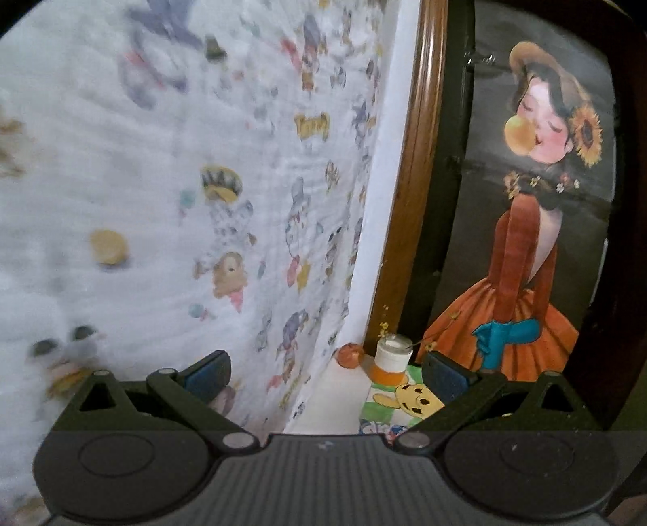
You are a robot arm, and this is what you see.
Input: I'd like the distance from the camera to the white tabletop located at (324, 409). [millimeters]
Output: 551
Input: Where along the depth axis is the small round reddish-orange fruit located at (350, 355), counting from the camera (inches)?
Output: 27.7
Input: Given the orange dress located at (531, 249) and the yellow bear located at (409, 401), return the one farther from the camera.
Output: orange dress
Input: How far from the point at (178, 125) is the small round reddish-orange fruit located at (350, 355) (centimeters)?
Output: 65.5
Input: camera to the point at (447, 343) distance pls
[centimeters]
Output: 93.3
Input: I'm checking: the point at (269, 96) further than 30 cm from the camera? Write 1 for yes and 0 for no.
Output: 0
